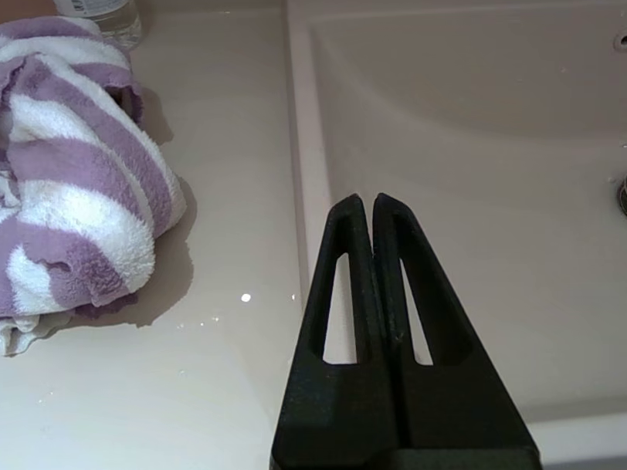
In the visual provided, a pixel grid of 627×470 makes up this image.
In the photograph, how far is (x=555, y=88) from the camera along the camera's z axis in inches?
16.96

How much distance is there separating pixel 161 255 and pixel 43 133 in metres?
0.098

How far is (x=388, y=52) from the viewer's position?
0.421 m

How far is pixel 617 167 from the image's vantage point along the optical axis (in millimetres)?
415

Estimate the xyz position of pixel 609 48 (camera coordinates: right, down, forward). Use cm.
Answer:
(24.8, -15.7, 41.3)

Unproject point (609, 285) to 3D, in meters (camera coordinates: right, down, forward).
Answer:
(0.206, 0.035, 0.343)

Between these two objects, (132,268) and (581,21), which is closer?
(132,268)

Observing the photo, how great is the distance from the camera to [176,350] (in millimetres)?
277

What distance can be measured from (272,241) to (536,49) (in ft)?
0.926

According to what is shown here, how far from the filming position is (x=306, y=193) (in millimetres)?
275

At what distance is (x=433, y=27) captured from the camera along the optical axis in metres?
0.411

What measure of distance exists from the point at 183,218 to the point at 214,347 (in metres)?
0.102

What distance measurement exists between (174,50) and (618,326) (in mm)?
432

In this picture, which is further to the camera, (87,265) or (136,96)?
(136,96)

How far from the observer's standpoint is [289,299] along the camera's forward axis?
29.9cm

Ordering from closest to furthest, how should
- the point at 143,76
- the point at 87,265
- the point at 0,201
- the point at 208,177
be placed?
the point at 87,265, the point at 0,201, the point at 208,177, the point at 143,76

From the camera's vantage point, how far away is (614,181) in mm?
406

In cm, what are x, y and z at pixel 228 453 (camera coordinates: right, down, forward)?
(-4.1, 10.5, 24.2)

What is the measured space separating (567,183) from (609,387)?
17.6cm

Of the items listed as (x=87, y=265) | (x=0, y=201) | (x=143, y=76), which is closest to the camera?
(x=87, y=265)

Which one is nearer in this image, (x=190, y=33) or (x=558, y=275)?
(x=558, y=275)

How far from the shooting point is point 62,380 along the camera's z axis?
264 millimetres

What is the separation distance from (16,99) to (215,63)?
0.221m
